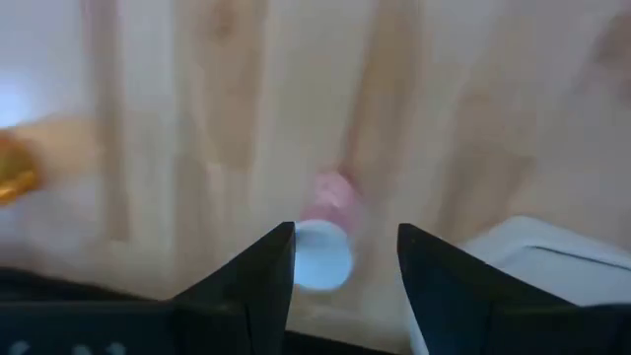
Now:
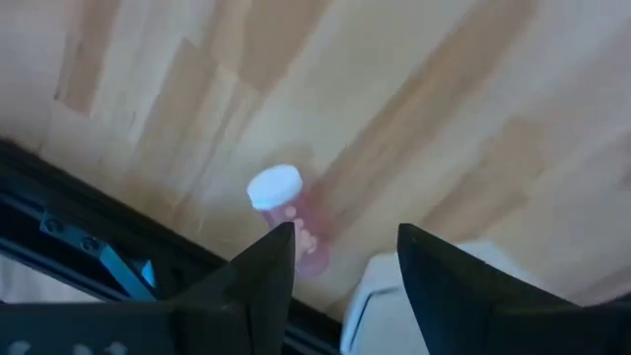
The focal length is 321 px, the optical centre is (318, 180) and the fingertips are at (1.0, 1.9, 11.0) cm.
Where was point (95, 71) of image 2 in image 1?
[124, 205]
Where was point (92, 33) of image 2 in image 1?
[112, 178]
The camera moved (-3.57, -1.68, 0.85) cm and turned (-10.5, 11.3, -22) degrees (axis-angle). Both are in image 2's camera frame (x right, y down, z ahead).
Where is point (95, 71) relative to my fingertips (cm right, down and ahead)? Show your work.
Same point in image 1: (124, 205)
Lens distortion: small
With the camera's turn undone = (124, 205) rotated by (10.5, -11.3, 22) degrees = (37, 44)
Shift in x = 37 - 95 = -58 px
Pixels from centre = 37 - 318 = -281 px
Depth = (focal length * move right - pixels from centre * move ahead) / shift = (321 * (-3.57) - (-281) * 0.85) / (-58) = (-1145.97 - (-238.85)) / (-58) = -907.12 / (-58) = 15.6 cm
Right of the camera ~ -11.0 cm
Down from the camera ~ -5.4 cm
From the fingertips = (right, down, depth) - fingertips = (-11.0, -5.4, 15.6) - (1.0, 1.9, 11.0) = (-12.0, -7.3, 4.6) cm
Between the fingers? no
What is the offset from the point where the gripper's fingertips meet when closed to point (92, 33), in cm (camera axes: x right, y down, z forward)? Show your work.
Same point in image 1: (112, 178)
Lens distortion: small
With the camera's turn undone = (112, 178) rotated by (10.5, -11.3, 22) degrees = (30, 5)
Shift in x = 30 - 92 = -62 px
Pixels from centre = 30 - 318 = -288 px
Depth = (focal length * move right - pixels from centre * move ahead) / shift = (321 * (-3.57) - (-288) * 0.85) / (-62) = (-1145.97 - (-244.8)) / (-62) = -901.17 / (-62) = 14.5 cm
Right of the camera ~ -10.4 cm
Down from the camera ~ -6.8 cm
From the fingertips = (right, down, depth) - fingertips = (-10.4, -6.8, 14.5) - (1.0, 1.9, 11.0) = (-11.4, -8.7, 3.5) cm
Between the fingers? no
